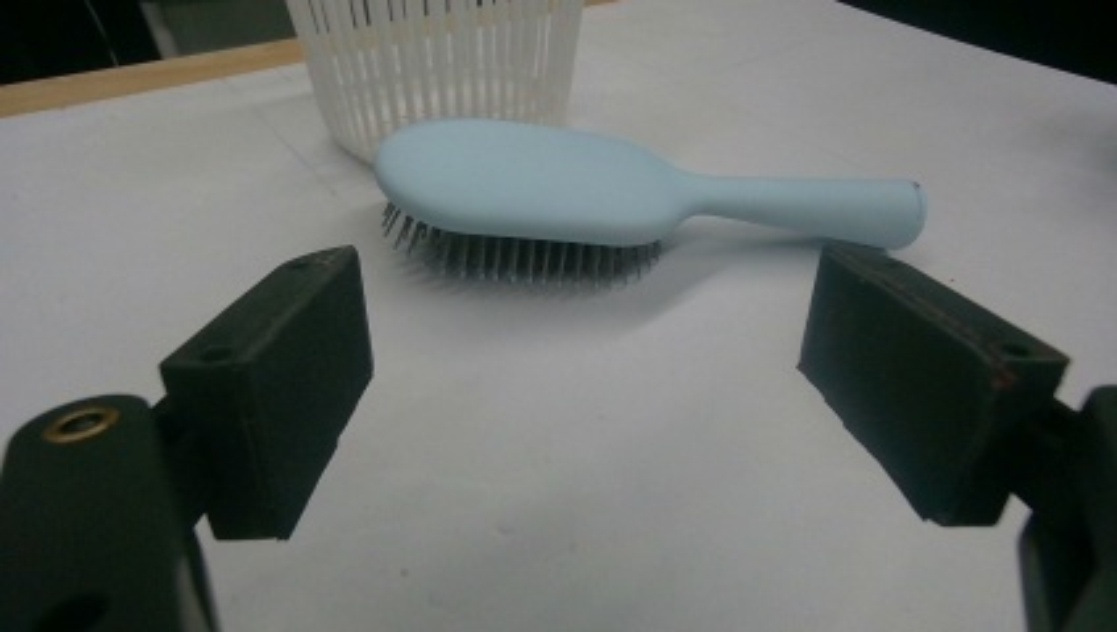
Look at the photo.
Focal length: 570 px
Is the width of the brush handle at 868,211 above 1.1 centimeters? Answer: yep
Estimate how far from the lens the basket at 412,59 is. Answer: 23.9 centimeters
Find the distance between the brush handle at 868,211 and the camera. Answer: 23.2 centimeters
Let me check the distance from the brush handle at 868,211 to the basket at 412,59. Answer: 19.9 centimeters
